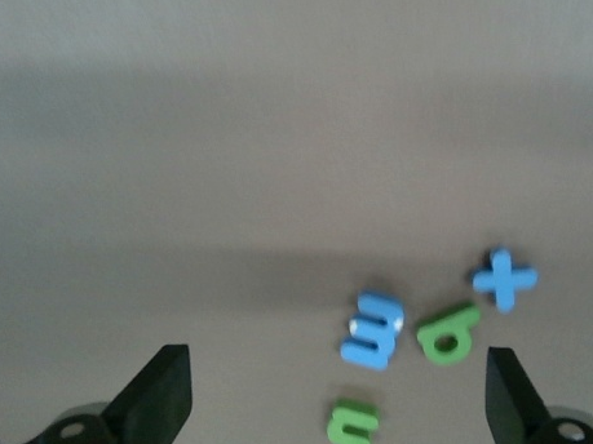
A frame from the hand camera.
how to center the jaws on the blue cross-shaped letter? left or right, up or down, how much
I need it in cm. Right by 7.3 cm / up by 1.3 cm.
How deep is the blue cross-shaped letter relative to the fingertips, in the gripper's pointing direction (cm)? 7.0 cm.
